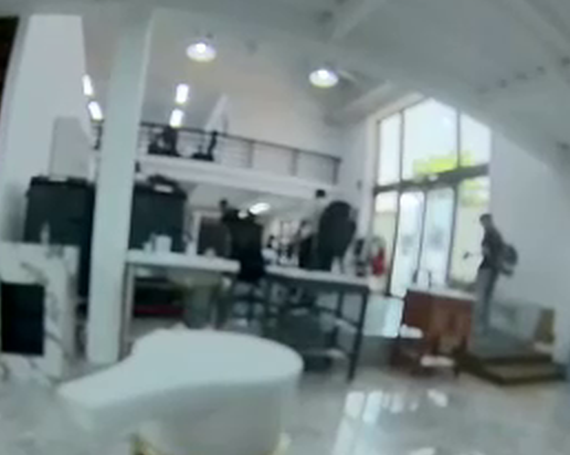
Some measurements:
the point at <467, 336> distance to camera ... 3.0 metres
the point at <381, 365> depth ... 3.0 metres
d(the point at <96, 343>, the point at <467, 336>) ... 3.2 metres
